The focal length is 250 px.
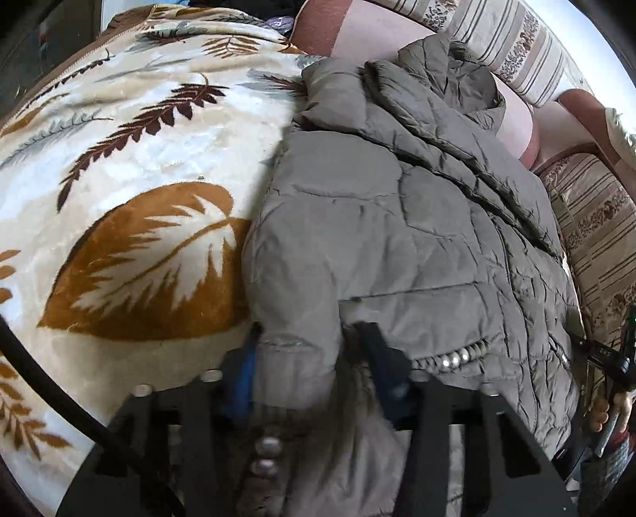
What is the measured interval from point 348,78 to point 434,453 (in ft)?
0.967

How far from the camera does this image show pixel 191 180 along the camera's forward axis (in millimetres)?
155

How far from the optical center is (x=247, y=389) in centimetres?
7.8

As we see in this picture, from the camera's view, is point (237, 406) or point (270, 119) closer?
point (237, 406)

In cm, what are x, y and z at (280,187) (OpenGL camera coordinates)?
(-2.2, 4.6, -13.8)

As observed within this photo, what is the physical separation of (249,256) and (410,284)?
93 millimetres

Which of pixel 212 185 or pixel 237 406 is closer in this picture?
pixel 237 406

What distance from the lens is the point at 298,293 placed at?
108 mm

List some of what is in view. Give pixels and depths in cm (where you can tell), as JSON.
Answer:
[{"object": "pink cushion", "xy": [357, 35]}, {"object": "leaf-patterned blanket", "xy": [131, 167], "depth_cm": 13.9}, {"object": "grey-olive quilted puffer jacket", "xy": [417, 222], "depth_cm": 16.8}]

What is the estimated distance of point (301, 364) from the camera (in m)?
0.095

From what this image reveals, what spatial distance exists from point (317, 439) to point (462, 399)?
0.061 meters

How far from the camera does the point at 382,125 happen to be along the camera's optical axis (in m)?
0.184

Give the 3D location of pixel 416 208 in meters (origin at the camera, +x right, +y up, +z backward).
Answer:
(0.078, 0.045, -0.175)

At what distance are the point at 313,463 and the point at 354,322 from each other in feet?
0.230

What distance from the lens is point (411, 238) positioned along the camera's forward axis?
158 millimetres

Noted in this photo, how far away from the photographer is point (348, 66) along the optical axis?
221 mm

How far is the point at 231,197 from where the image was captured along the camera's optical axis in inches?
6.38

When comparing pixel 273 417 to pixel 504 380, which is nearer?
pixel 273 417
